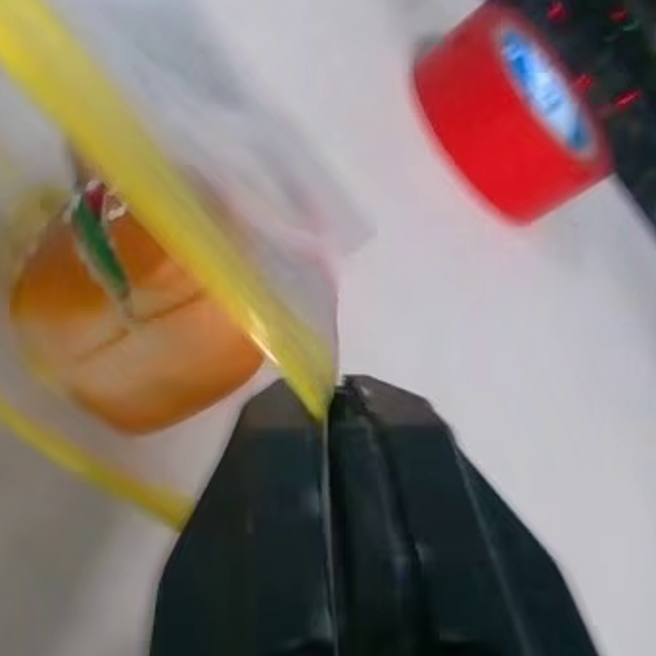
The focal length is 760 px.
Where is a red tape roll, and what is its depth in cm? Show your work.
Pixel: (509, 117)
Endpoints: (454, 29), (561, 202)
Size in pixels = √((561 - 454)² + (202 - 29)²) = 203 px
True size ≈ 9.9 cm
Depth = focal length × true size / size in pixels = 760 × 9.9 / 203 = 37.1 cm
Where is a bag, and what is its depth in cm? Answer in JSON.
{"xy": [150, 281], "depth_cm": 10.9}
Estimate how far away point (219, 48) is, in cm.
25.4
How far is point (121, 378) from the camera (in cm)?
12.3
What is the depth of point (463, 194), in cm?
36.2
